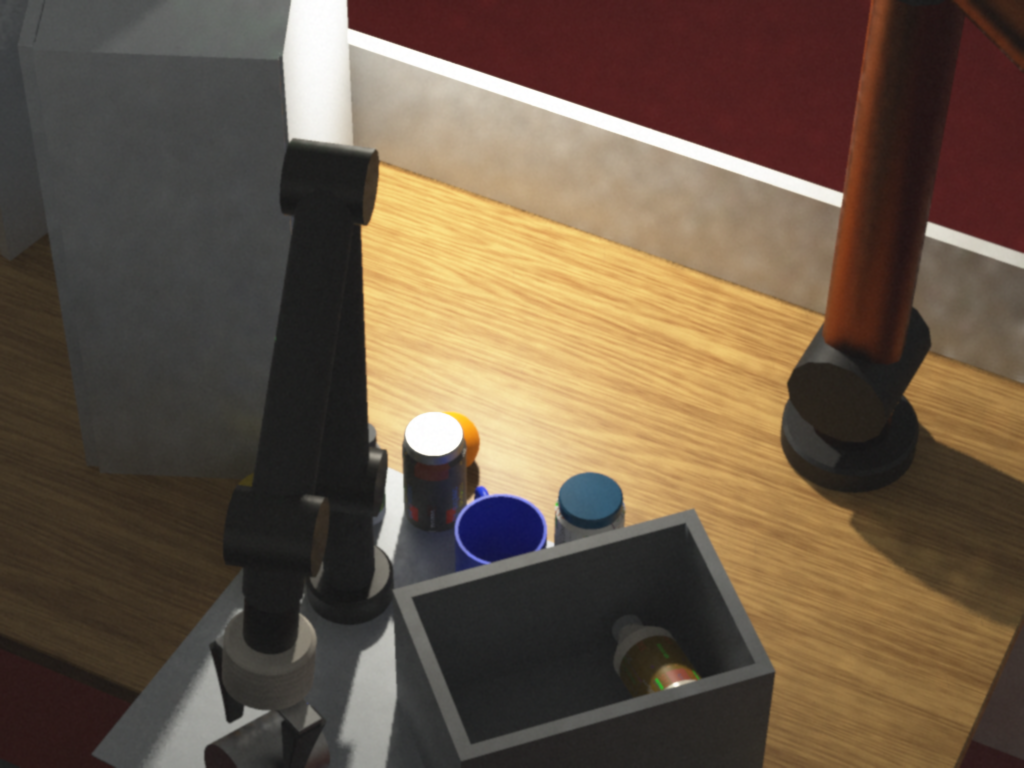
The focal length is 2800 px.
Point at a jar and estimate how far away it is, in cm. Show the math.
Position in the image: (434, 472)
Edges: (403, 472), (466, 472)
Apparent span = 466 − 403 = 63 px
Physical span ≈ 6.3 cm
Distance = focal length × physical span / apparent span = 2800 × 6.3 / 63 = 280.0 cm
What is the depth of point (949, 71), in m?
2.511
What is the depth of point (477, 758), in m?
2.475
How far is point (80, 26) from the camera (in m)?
2.490
